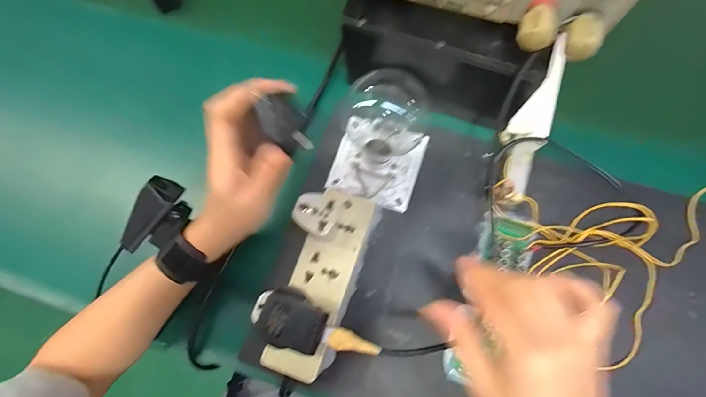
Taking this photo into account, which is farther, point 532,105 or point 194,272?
point 532,105

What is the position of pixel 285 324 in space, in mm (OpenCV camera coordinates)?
(-50, 94, 254)

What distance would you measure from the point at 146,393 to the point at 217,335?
0.305 m

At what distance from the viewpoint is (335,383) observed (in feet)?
1.054

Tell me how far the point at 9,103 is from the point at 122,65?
381 millimetres

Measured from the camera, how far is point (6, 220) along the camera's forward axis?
1156mm

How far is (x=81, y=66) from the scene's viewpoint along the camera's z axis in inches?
29.98

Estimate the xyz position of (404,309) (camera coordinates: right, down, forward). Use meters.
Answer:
(0.051, 0.108, 0.330)

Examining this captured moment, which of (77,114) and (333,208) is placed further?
(77,114)

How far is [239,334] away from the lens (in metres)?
0.347

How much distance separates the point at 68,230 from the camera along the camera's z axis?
1254mm

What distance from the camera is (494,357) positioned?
190mm

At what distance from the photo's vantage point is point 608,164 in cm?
39.4

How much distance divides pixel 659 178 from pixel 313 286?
38.9 cm

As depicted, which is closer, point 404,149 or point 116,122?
point 404,149

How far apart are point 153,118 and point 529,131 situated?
0.927 meters

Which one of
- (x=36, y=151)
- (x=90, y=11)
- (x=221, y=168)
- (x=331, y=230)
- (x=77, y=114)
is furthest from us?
(x=36, y=151)

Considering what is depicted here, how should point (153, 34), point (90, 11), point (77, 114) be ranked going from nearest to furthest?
point (90, 11) → point (153, 34) → point (77, 114)

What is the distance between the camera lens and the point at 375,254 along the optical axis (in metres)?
0.347

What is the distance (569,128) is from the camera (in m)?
0.418

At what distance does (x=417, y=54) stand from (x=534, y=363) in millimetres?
314

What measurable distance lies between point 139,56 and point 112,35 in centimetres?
7.5

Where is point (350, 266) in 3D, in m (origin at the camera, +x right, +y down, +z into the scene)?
(-0.002, 0.064, 0.317)
